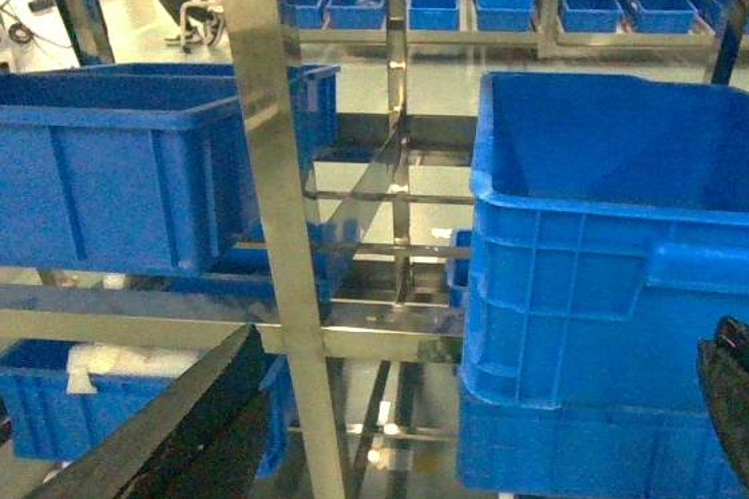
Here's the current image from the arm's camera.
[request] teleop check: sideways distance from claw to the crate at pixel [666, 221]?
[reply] 4.9 inches right
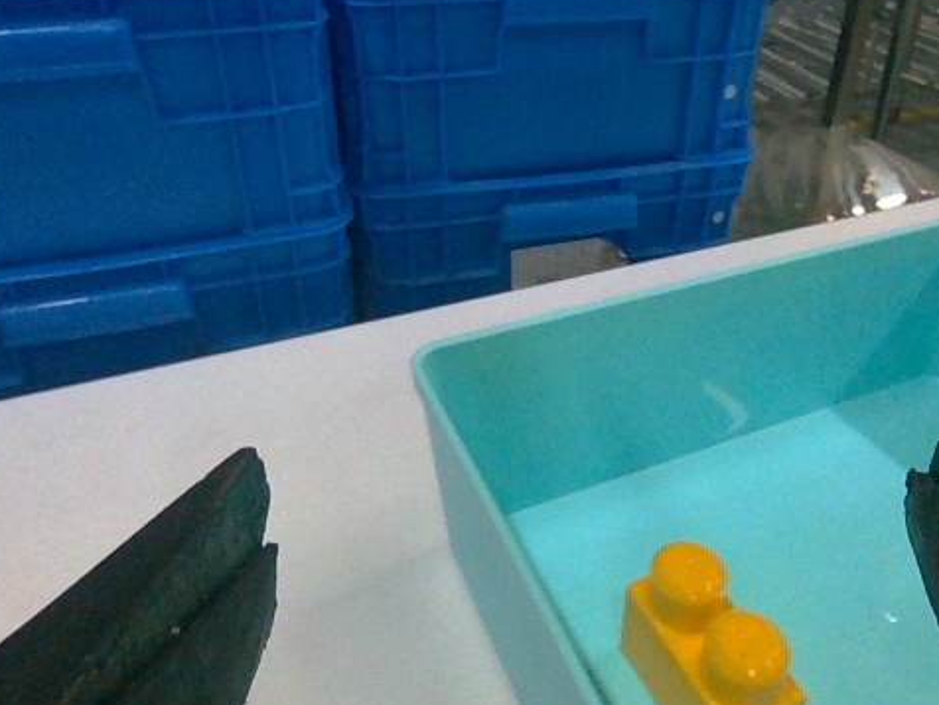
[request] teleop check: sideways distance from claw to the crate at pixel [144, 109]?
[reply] 8.6 inches left
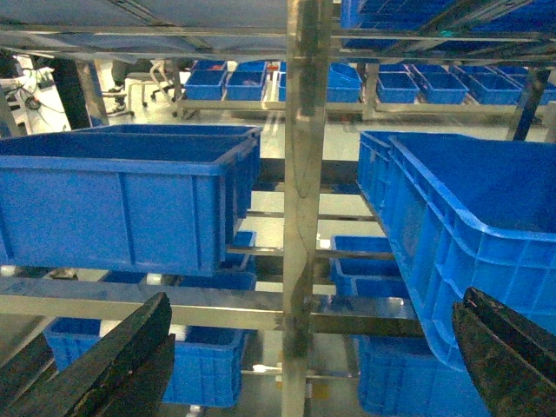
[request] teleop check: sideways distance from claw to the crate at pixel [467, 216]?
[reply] 6.2 inches right
